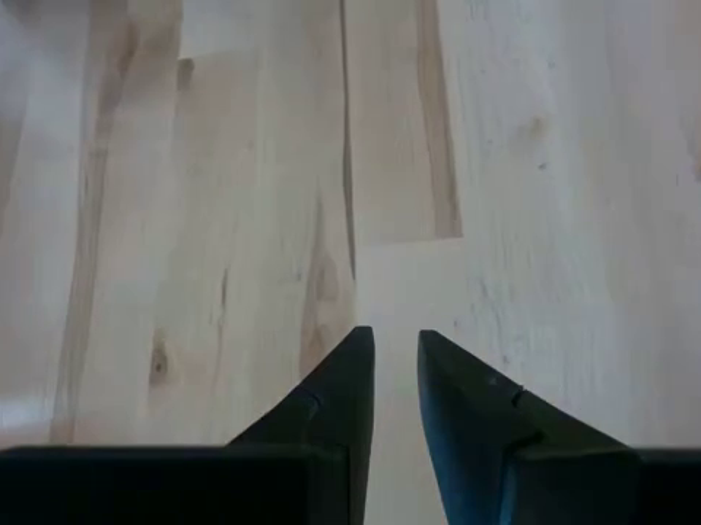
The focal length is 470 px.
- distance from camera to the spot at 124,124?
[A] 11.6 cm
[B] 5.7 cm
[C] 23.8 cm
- C
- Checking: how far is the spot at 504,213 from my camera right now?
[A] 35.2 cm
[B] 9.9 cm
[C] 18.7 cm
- C
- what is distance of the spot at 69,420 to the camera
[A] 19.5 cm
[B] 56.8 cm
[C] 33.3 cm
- A
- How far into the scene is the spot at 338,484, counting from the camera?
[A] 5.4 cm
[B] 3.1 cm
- A
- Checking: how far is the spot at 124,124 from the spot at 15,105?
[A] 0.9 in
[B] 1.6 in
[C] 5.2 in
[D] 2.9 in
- D
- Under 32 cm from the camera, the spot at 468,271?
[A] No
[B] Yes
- B
